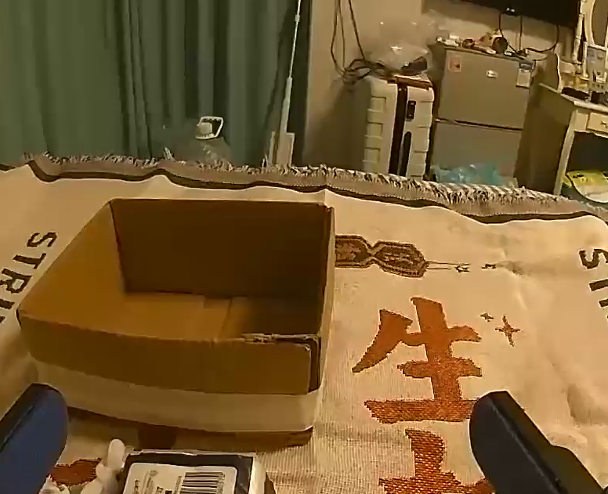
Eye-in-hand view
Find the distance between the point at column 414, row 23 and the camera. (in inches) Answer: 74.2
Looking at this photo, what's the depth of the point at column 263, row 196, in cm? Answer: 65.1
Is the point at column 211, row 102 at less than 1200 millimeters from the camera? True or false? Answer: False
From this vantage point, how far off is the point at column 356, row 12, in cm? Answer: 198.6
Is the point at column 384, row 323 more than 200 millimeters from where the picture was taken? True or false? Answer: True
